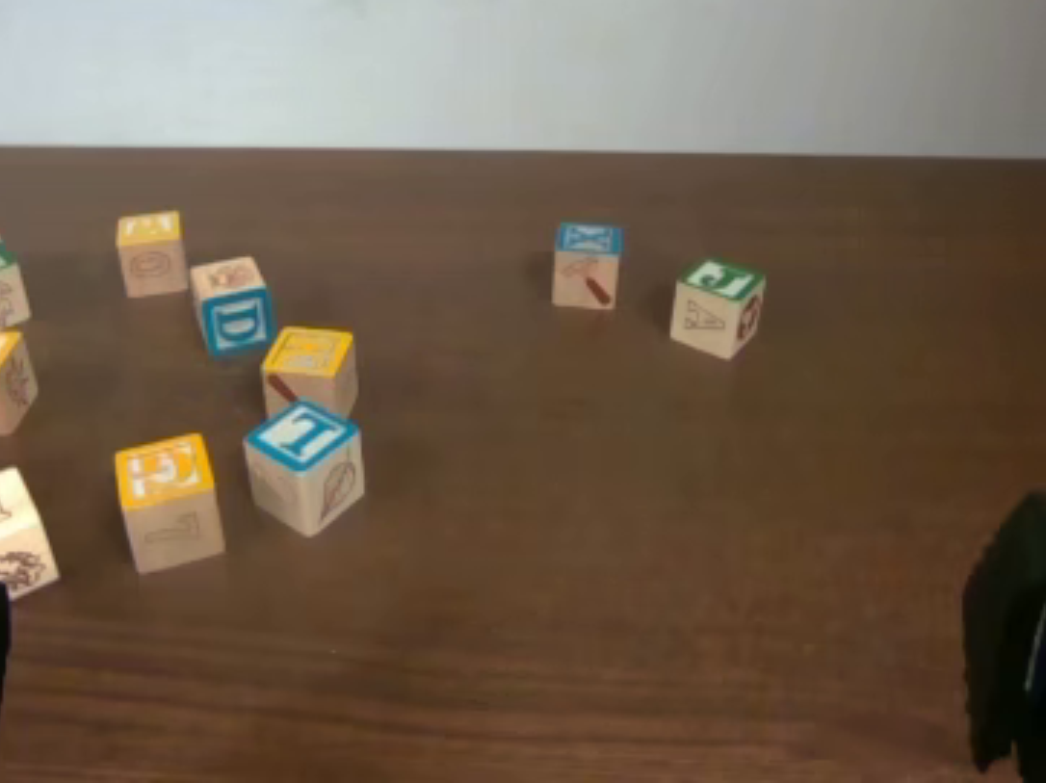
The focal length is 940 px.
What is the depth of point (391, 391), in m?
0.407
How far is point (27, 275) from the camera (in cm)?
50.0
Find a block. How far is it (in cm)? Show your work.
Position in the image: (307, 475)
Endpoints: (259, 501), (357, 430)
Size in pixels = √((357 − 259)² + (501 − 430)²) = 121 px
Physical size ≈ 4.5 cm
Distance from the camera = focal length × physical size / size in pixels = 940 × 4.5 / 121 = 35.0 cm
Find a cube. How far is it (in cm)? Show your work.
Position in the image: (166, 469)
Endpoints: (154, 442), (184, 563)
Size in pixels = √((184 − 154)² + (563 − 442)²) = 125 px
Physical size ≈ 4.2 cm
Distance from the camera = focal length × physical size / size in pixels = 940 × 4.2 / 125 = 31.6 cm
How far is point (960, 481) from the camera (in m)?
0.354
